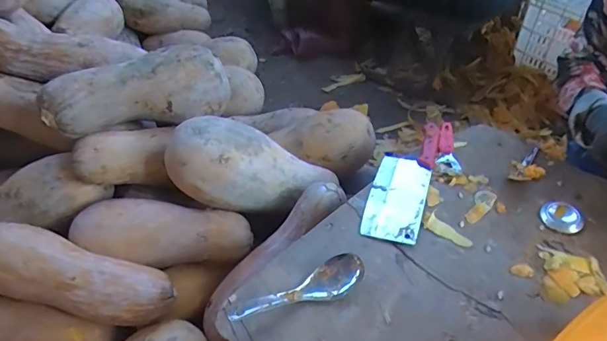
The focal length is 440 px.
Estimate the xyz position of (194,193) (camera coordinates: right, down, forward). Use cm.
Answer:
(-20.5, 4.3, 82.7)

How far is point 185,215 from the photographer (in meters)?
0.864

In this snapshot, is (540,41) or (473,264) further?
(540,41)

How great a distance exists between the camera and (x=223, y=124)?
85.7cm

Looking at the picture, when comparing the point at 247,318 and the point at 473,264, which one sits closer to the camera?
the point at 247,318

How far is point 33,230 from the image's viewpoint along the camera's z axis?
0.838 metres

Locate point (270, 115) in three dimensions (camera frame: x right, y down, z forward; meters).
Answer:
(-0.098, -0.161, 1.297)

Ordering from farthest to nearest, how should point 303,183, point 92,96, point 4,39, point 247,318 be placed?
point 4,39 → point 92,96 → point 303,183 → point 247,318

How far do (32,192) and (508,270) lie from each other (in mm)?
938

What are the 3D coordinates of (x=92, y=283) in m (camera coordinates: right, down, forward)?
(-0.352, 0.190, 0.738)

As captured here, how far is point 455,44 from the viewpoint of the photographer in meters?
1.594

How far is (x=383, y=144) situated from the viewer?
1.338 m

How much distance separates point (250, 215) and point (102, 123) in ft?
1.380

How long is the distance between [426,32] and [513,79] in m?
0.349

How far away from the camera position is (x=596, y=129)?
802mm

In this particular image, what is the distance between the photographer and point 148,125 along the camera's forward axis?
3.441 feet

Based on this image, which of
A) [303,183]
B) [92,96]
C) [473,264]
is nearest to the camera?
[473,264]

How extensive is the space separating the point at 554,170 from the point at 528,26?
90.7 centimetres

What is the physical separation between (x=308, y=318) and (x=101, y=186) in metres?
0.591

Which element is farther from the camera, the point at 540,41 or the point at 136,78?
the point at 540,41

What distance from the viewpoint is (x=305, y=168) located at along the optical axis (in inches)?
36.05

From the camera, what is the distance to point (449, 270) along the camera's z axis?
65.2 cm

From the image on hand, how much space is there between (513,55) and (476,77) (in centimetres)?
14.4
